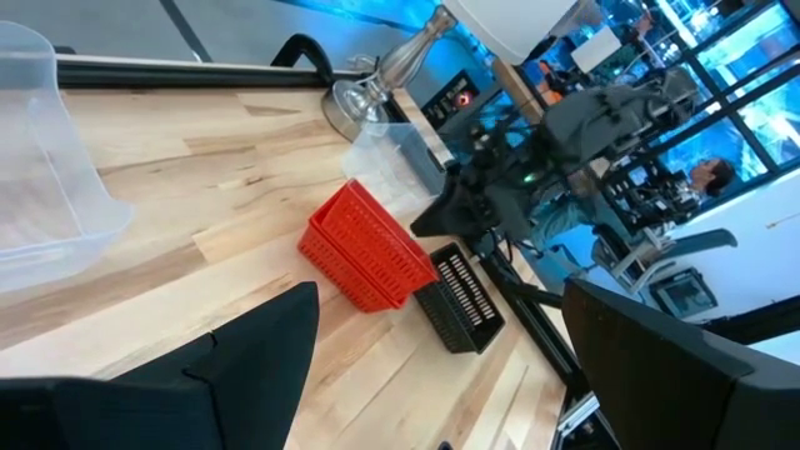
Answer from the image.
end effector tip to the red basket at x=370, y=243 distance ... 13.9 in
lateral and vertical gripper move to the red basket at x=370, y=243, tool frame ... left 1.9 in and down 4.6 in
